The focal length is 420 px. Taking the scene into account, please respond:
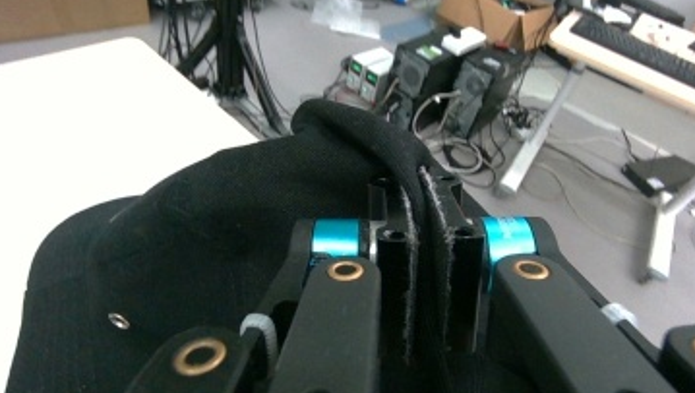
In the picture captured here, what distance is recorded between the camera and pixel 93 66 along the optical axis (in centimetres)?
71.5

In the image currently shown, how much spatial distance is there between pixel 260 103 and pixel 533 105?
1.479m

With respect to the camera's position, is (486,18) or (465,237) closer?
(465,237)

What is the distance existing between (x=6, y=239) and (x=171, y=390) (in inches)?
21.56

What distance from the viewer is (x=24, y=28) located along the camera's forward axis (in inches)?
70.02

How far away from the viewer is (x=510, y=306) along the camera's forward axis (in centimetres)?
6.6

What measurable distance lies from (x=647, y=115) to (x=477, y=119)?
63.1 centimetres

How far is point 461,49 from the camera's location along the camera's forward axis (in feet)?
5.438

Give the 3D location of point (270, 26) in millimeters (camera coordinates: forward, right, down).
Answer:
(2308, -422, -936)

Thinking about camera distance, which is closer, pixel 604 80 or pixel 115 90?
pixel 115 90

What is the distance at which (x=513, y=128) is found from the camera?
196.4cm

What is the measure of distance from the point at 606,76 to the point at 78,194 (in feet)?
5.654

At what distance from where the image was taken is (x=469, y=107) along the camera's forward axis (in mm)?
1769

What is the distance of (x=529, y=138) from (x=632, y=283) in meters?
0.699

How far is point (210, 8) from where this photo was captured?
212.1cm

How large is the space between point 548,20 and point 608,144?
36.25 inches

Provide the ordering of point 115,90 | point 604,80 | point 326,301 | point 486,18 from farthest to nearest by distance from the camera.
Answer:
point 486,18, point 604,80, point 115,90, point 326,301

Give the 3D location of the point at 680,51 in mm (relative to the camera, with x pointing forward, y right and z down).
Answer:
(1245, 1040, -453)

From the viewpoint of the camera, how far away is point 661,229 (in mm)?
1532

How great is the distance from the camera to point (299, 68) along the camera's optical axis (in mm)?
2061

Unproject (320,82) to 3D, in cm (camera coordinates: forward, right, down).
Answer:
(201.1, -12.7, -54.7)

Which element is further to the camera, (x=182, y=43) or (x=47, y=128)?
(x=182, y=43)

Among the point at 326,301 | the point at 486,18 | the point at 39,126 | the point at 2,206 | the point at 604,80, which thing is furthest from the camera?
the point at 486,18
